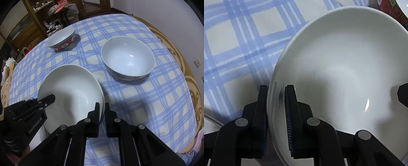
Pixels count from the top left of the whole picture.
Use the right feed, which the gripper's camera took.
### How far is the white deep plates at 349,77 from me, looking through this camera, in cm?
Looks like 16.2 centimeters.

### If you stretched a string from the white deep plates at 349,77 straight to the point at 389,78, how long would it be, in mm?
Roughly 43 millimeters in a straight line.

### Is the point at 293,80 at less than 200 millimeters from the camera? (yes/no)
Yes

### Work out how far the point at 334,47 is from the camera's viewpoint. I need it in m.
Around 0.143 meters.

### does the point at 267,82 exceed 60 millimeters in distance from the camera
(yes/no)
Yes

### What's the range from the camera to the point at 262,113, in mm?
I'd say 89 millimeters.

